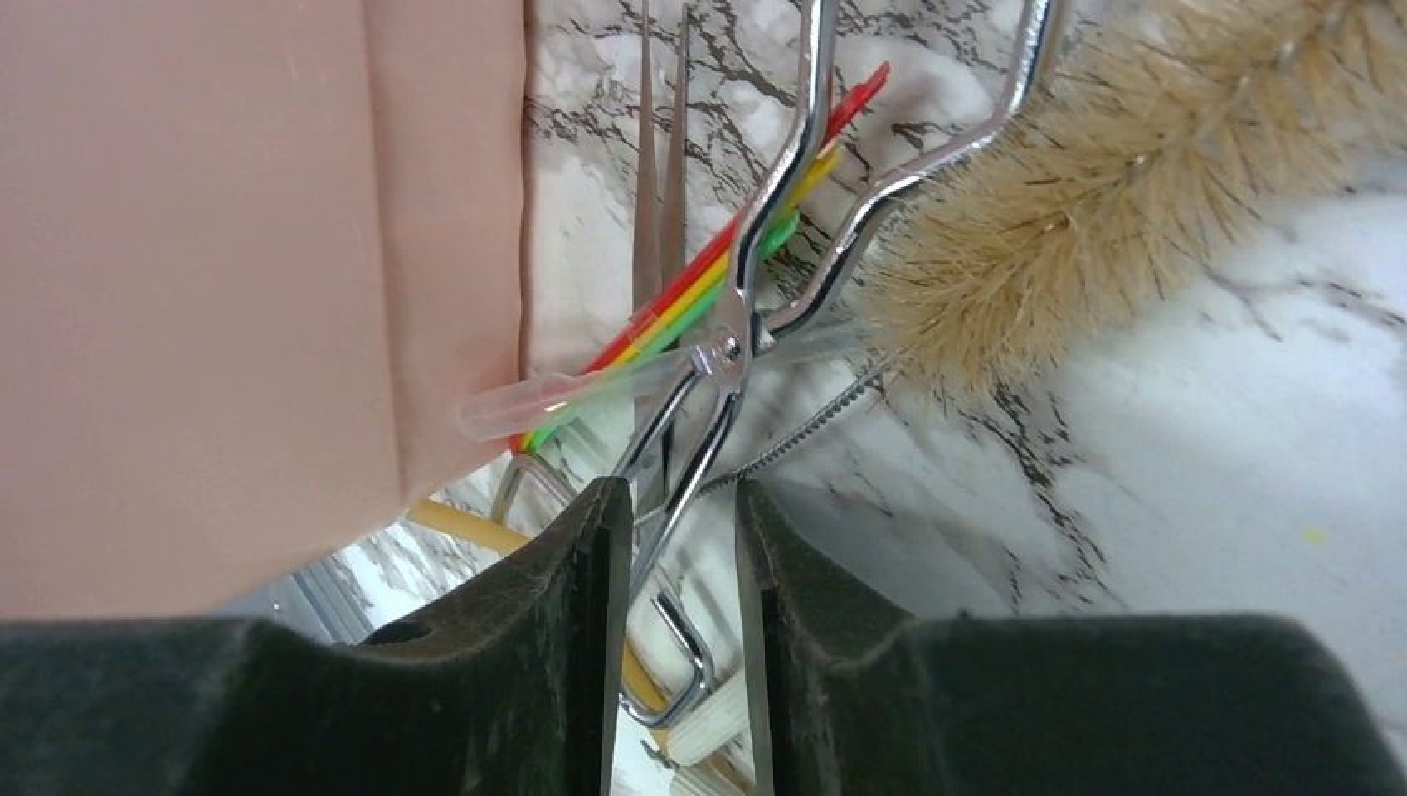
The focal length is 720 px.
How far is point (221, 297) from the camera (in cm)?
12.4
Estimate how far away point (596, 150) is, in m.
0.157
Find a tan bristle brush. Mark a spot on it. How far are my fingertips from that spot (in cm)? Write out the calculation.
Where the fingertips would meet: pixel (682, 493), depth ≈ 14.9 cm
Tan bristle brush: pixel (1208, 111), depth ≈ 8.1 cm
Forward = object depth − fingertip depth = 8.1 − 14.9 = -6.8 cm
Right of the fingertips ≈ 6.2 cm
Down from the fingertips ≈ -5.2 cm
Distance = √(forward² + right² + down²) = √((-6.8)² + 6.2² + (-5.2)²) = 10.6 cm
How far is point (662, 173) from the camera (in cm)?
14.4
